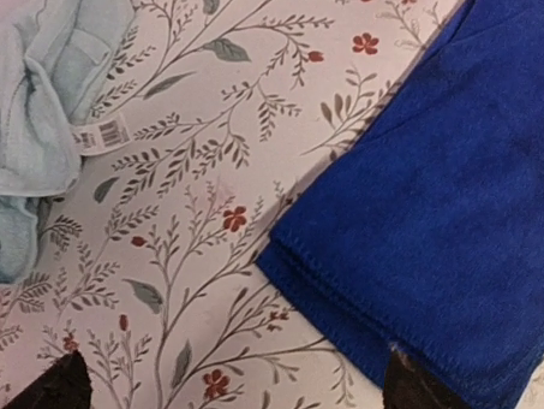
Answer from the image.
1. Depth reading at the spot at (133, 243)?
Around 23.9 cm
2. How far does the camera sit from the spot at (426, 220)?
Around 18.9 cm
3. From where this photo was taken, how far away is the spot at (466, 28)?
Around 20.3 cm
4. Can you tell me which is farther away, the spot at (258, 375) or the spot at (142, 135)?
The spot at (142, 135)
